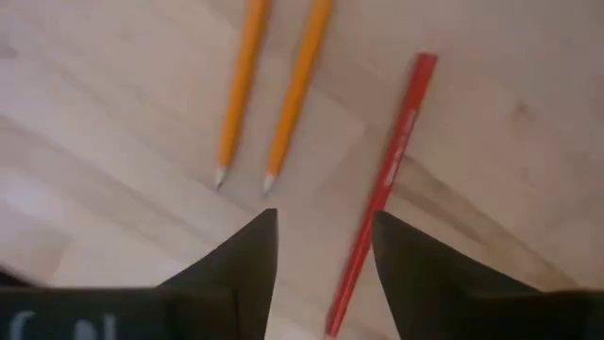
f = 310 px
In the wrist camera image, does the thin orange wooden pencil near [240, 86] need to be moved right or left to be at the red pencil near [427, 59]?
right
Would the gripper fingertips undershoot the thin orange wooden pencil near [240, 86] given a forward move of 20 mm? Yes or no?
Yes
